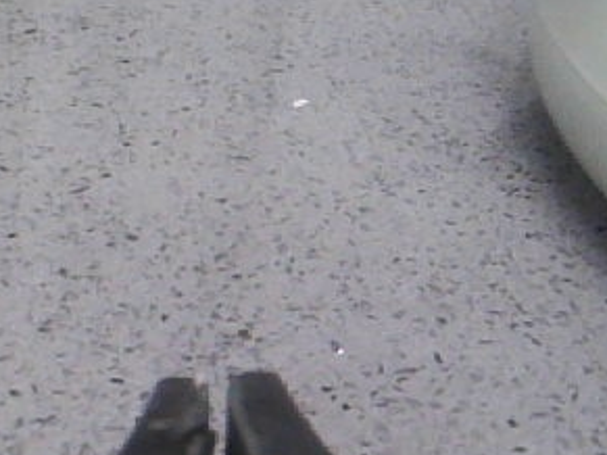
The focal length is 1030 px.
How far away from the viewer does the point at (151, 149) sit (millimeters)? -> 243 mm
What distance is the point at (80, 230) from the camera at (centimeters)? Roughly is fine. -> 21 cm
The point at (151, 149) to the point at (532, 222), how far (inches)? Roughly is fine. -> 4 in
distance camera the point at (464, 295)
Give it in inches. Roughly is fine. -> 9 in
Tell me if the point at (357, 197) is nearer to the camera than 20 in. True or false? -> true
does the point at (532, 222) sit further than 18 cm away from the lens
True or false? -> true
